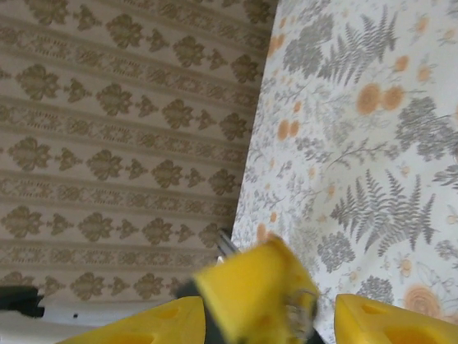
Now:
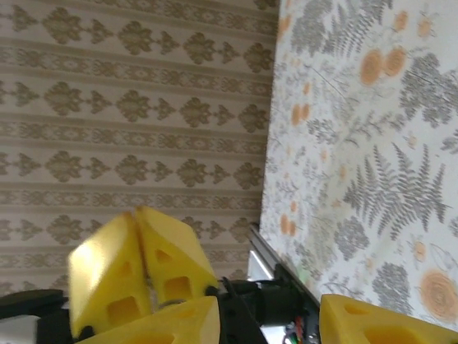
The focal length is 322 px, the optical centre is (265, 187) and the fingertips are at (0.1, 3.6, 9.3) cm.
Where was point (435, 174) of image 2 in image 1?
[425, 202]
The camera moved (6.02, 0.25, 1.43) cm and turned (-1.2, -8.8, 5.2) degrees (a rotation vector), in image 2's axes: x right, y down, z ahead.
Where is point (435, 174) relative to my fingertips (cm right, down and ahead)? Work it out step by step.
Match in image 1: (425, 202)
Lens distortion: small
Corrected for the turn = (425, 202) rotated by (1.2, 8.8, -5.2) degrees = (493, 178)
Shift in x = 493 - 435 = 58 px
Pixels from centre = 493 - 265 = 228 px
Depth = (focal length * move right - pixels from centre * move ahead) / shift = (322 * 6.02 - 228 * 1.43) / 58 = (1938.44 - 326.04) / 58 = 1612.4 / 58 = 27.8 cm
Right of the camera = (x - centre x) * depth / focal length = (435 - 265) * 27.8 / 322 = 14.7 cm
Down from the camera = (y - centre y) * depth / focal length = (174 - 187) * 27.8 / 322 = -1.1 cm
From the fingertips = (right, down, depth) - fingertips = (14.7, -1.1, 27.8) - (0.1, 3.6, 9.3) = (14.6, -4.7, 18.5) cm
Between the fingers? no
